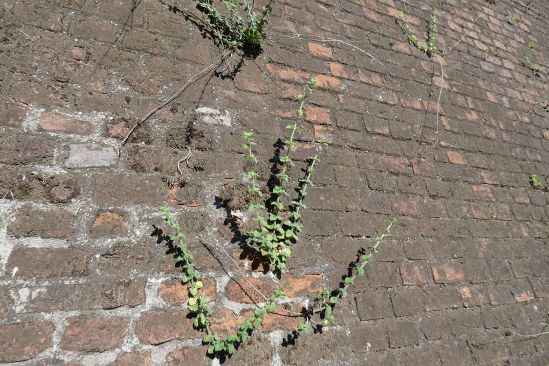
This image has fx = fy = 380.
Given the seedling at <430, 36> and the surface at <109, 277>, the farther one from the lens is the seedling at <430, 36>.
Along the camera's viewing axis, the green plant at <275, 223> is 93.3 centimeters out.
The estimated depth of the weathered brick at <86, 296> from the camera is 71.7 centimeters.
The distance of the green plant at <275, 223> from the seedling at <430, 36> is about 111.8 centimeters.
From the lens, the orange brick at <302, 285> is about 90.6 centimeters away.
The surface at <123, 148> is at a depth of 84.7 centimeters.
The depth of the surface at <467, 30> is 170.9 centimeters.
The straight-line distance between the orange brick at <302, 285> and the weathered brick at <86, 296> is 46.0 centimeters.
